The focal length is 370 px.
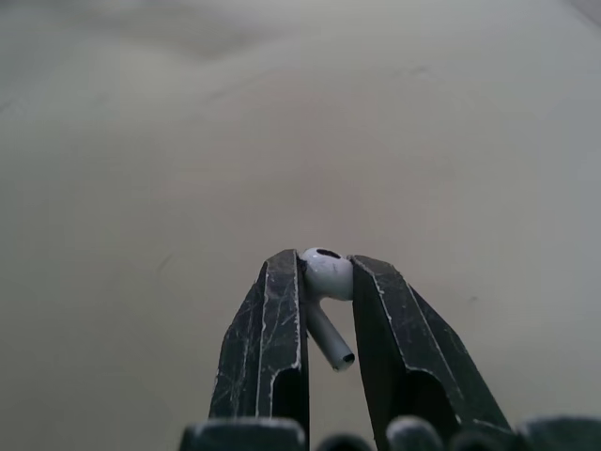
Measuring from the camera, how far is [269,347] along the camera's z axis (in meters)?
0.062

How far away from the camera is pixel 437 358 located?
6.1 centimetres

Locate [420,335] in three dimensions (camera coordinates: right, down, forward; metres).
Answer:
(0.021, 0.019, 0.064)

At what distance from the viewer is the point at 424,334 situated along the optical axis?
0.065 meters

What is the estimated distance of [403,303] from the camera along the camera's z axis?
0.232 ft

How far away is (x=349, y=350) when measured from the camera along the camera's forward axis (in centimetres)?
9.2

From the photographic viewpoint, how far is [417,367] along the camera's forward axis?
0.059 metres

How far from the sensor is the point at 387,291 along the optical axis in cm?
7.3

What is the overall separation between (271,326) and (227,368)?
0.010 m

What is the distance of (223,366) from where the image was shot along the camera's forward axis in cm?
6.1

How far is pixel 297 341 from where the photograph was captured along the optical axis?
2.44 inches

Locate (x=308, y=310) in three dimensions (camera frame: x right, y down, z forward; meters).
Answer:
(0.002, 0.022, 0.094)

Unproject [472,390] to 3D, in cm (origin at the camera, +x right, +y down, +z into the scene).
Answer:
(2.7, 2.6, 5.8)
